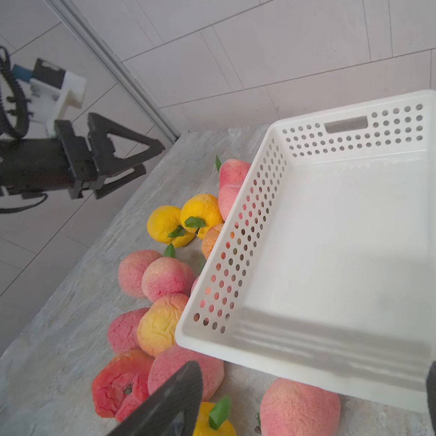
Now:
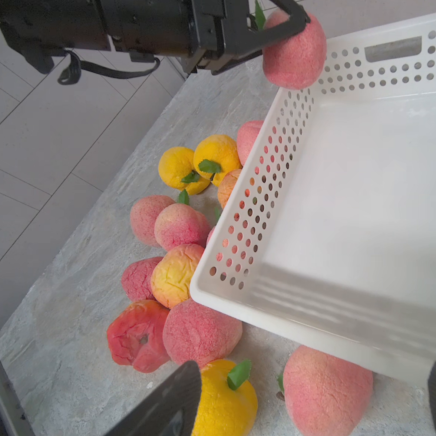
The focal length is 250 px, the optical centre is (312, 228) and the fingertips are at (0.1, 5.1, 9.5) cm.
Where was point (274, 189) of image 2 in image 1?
[252, 240]
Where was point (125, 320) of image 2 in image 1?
[111, 371]
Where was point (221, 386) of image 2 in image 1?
[203, 426]
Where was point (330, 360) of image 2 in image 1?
[300, 389]
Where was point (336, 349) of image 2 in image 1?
[309, 377]
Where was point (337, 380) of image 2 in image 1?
[306, 406]
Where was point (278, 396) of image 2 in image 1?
[256, 430]
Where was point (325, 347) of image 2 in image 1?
[298, 377]
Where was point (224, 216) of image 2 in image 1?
[207, 266]
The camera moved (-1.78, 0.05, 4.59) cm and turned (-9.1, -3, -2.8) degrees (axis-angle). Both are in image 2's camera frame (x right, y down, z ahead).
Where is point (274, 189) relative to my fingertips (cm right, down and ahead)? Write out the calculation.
Same point in image 1: (252, 240)
Lens distortion: small
Without the rotation = (252, 240) rotated by (9.1, 3, 2.8) degrees = (266, 198)
Shift in y = 198 - 189 = 9 px, too small to triangulate
Estimated depth ≈ 33.2 cm
Right of the camera ≈ -5.1 cm
Down from the camera ≈ -4.8 cm
Offset = (right, down, depth) - fingertips = (-5.1, -4.8, 33.2) - (0.1, 5.1, 9.5) = (-5.2, -9.9, 23.7) cm
Would the fingertips close on that exact spot? no
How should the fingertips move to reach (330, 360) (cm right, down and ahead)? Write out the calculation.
Same point in image 1: (300, 389)
Lens distortion: small
Without the rotation = (300, 389) rotated by (9.1, 3, 2.8) degrees = (307, 337)
Shift in x = 307 - 330 = -23 px
Pixels from centre = 307 - 312 = -5 px
Depth = (focal length × move right - pixels from centre × move ahead) / shift = (250 × (-1.78) - (-5) × 4.59) / (-23) = (-445 - (-22.95)) / (-23) = -422.05 / (-23) = 18.4 cm
Right of the camera ≈ 1.3 cm
Down from the camera ≈ 9.0 cm
Offset = (right, down, depth) - fingertips = (1.3, 9.0, 18.4) - (0.1, 5.1, 9.5) = (1.2, 3.9, 8.9) cm
Would the fingertips close on that exact spot? no
